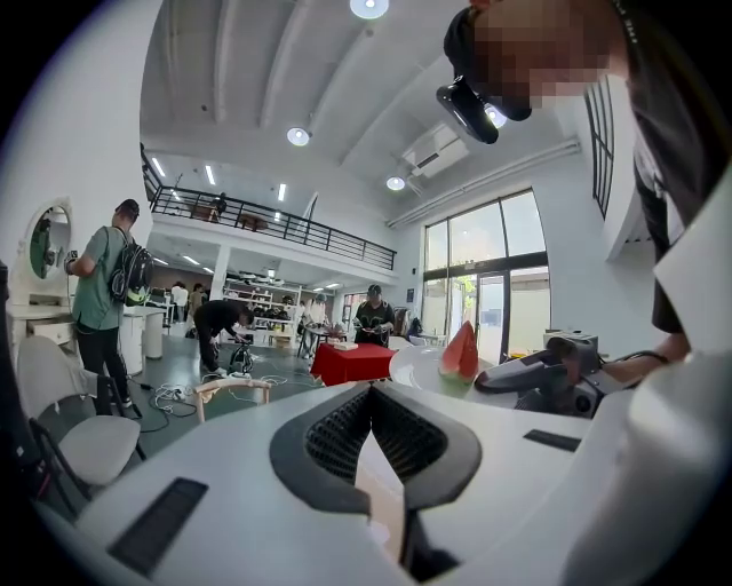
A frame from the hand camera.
1. depth of the red-covered table at pixel (355,363)
Measure in centimeters.
134 cm
2. Please tell me whether the surface at (228,251) or the surface at (432,275) is farther from the camera.
The surface at (432,275)
3. In this picture, how far from the camera is the surface at (347,145) (centimeters)?
425 cm
4. Tell me if the surface at (367,151) is nearer to the camera than 200 cm.
No
5. distance from camera to the surface at (302,380) (centimeters)?
236 cm
